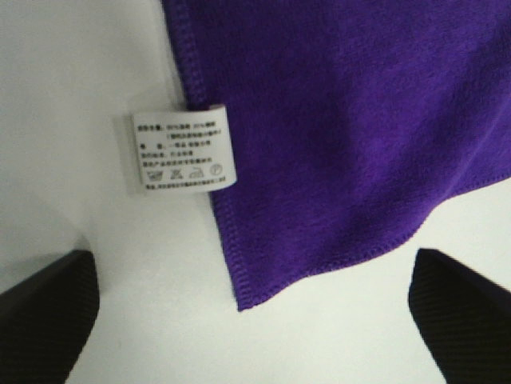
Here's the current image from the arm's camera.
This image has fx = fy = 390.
1. Please report the left/right offset of the towel at pixel 370,107 from the gripper.
Laterally, the towel at pixel 370,107 lies away from the gripper tips by 4.2 cm to the right.
2. Quick one: depth of the towel at pixel 370,107?
Looking through the camera, the towel at pixel 370,107 is about 14.2 cm away.
3. How far should the fingers shift up or down, in the wrist frame, to be in line with the towel at pixel 370,107?
In the gripper's frame, the towel at pixel 370,107 sits relative to its pointing line, up or down, at 4.5 cm up.
